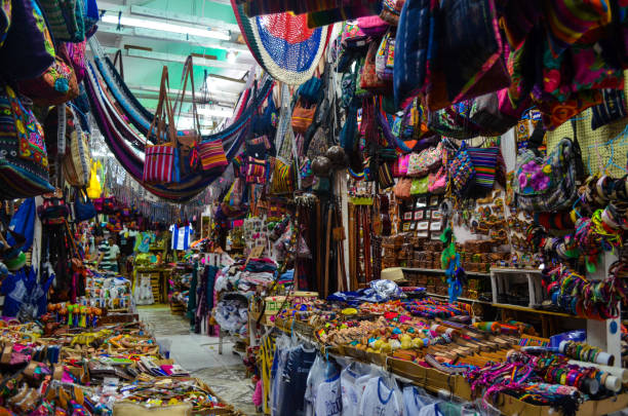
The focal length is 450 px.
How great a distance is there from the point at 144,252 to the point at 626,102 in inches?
581

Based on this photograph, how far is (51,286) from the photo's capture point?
432cm

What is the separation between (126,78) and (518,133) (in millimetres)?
7682

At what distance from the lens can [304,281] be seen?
4508 millimetres

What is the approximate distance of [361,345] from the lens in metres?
2.68

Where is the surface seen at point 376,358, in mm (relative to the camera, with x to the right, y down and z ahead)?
(344, 835, 2506)

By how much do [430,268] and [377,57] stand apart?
15.2ft

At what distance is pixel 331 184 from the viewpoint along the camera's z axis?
449 centimetres

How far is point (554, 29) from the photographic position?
3.43ft

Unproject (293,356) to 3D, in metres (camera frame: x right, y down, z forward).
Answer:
(-0.14, 1.05, 3.21)

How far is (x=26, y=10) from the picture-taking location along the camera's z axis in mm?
1398

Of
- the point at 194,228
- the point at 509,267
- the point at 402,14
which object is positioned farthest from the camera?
the point at 194,228

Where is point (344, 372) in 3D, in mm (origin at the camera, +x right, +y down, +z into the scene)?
(181, 981, 2705)

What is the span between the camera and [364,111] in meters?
3.65

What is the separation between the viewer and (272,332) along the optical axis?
159 inches

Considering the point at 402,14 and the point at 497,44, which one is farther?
the point at 402,14

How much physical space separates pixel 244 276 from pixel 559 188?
4.38 meters

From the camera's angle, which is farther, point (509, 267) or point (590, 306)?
point (509, 267)

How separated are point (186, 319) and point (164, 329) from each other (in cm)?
131

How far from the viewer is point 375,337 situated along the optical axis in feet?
8.98

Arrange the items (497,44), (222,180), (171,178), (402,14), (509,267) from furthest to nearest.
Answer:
1. (222,180)
2. (509,267)
3. (171,178)
4. (402,14)
5. (497,44)

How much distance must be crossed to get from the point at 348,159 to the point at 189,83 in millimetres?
6120

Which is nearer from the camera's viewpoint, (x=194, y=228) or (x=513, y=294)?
(x=513, y=294)
